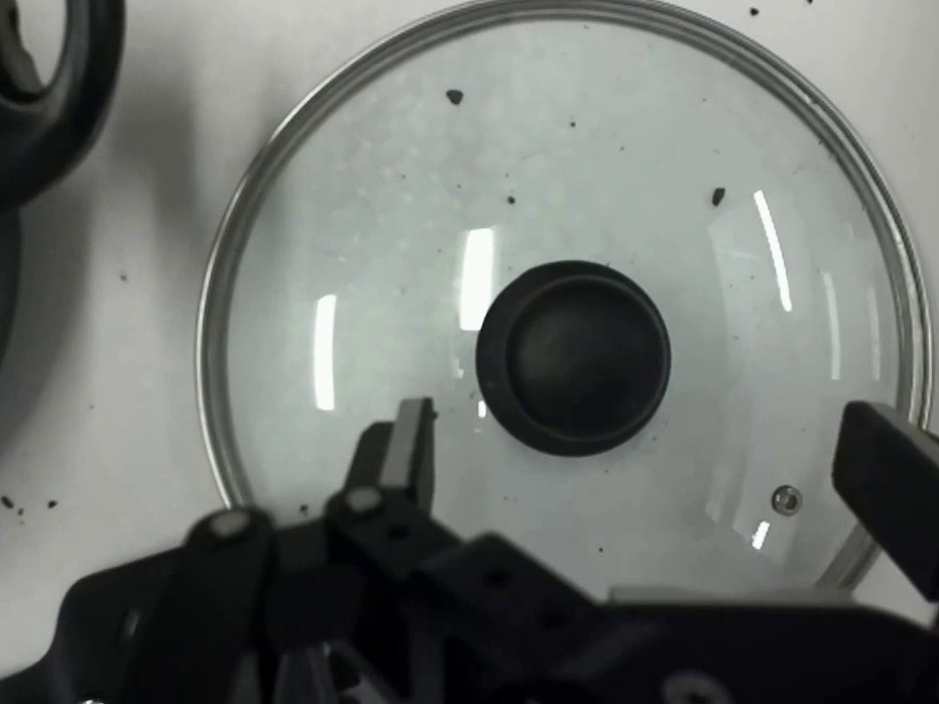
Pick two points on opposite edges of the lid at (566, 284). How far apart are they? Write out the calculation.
Real size ≈ 25.1 cm
Endpoints: (230, 206), (928, 368)
Size in pixels = √((928 - 230)² + (368 - 206)²) = 717 px
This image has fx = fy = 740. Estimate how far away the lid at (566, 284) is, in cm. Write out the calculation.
Depth = focal length × real size / size in pixels = 740 × 25.1 / 717 = 25.9 cm
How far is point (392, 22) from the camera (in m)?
0.265
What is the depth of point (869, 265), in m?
0.262
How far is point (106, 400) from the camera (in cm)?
26.3
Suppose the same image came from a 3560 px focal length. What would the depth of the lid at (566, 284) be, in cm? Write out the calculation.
Depth = focal length × real size / size in pixels = 3560 × 25.1 / 717 = 124.6 cm
